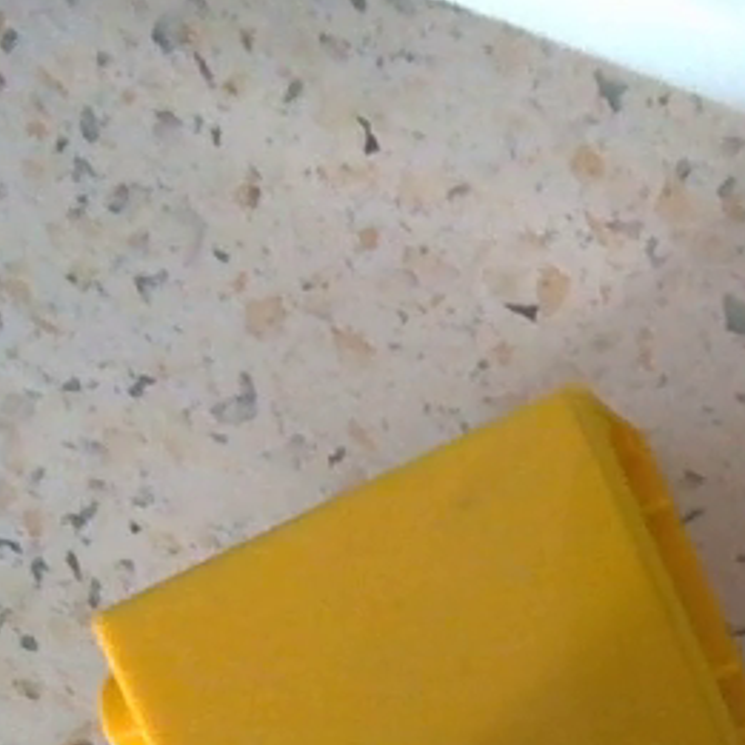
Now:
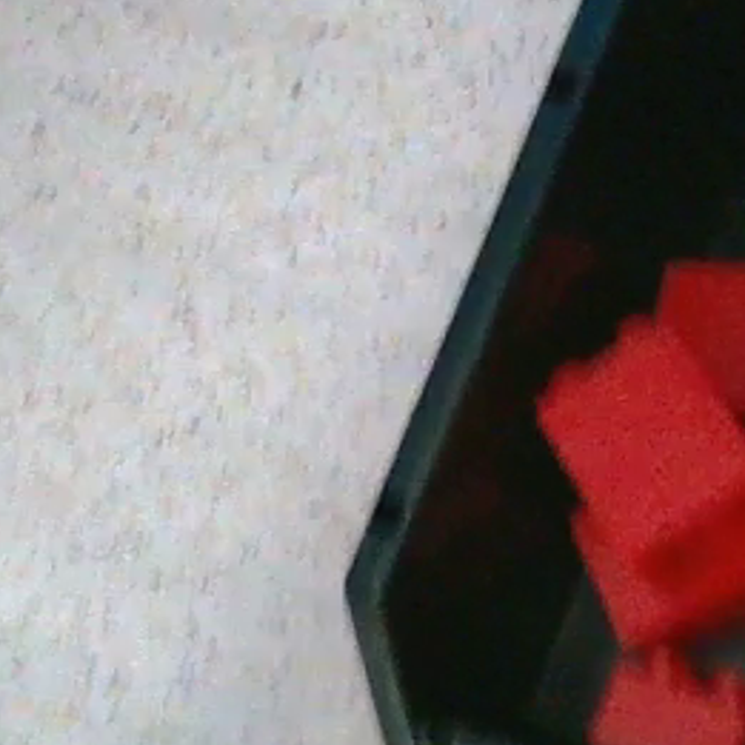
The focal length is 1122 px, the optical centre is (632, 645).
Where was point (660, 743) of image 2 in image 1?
out of view
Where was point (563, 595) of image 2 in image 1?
out of view
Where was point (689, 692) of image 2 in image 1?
out of view
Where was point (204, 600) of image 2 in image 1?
out of view
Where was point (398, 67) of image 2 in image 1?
out of view
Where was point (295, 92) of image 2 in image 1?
out of view
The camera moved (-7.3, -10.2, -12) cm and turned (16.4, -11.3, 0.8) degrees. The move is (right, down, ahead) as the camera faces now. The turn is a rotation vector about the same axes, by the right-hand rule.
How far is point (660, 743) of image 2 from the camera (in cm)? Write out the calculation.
Same point in image 1: out of view, so can't triangulate
Depth ≈ 23.3 cm
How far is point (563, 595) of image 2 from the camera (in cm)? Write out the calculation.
Same point in image 1: out of view, so can't triangulate
Depth ≈ 27.3 cm
